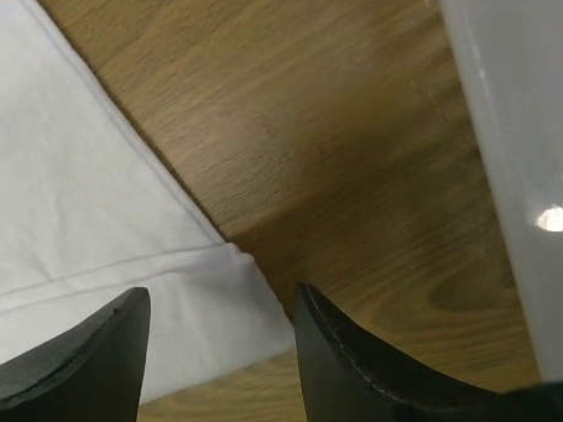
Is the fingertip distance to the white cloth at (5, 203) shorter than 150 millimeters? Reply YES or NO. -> YES
